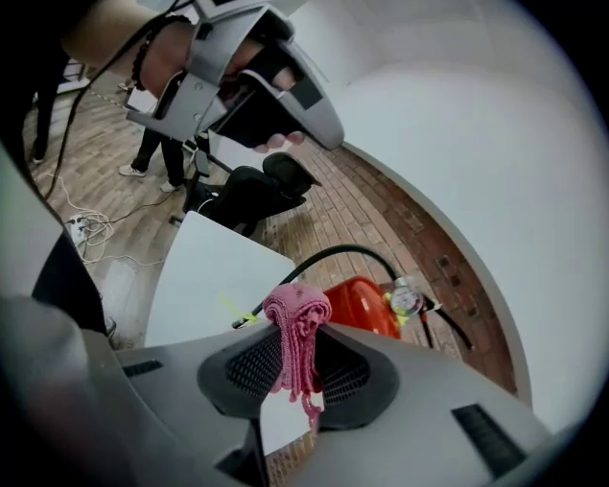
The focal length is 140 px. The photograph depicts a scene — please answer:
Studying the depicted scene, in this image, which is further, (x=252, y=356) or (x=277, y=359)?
(x=277, y=359)

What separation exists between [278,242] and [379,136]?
3.066 ft

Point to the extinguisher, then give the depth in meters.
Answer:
(363, 303), 0.155 meters

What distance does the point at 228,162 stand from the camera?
2.12m

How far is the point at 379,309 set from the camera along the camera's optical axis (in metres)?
0.15

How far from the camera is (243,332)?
0.08 meters

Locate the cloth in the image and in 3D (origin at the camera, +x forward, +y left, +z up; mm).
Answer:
(296,336), at (88, 5, -64)

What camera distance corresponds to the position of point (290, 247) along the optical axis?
0.96 meters

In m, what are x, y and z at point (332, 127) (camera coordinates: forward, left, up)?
(0.115, -0.026, 0.108)

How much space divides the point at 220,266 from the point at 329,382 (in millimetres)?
501

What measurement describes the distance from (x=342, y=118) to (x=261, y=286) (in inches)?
56.10

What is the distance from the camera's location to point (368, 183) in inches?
30.26

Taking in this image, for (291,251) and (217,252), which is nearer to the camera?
(217,252)

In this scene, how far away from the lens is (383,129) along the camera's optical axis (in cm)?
65.4

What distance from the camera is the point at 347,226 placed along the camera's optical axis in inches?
29.16

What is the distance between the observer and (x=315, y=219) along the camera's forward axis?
92.5 centimetres

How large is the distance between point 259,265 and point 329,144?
578mm

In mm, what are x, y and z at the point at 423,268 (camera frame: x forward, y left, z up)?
(441, -433, -88)
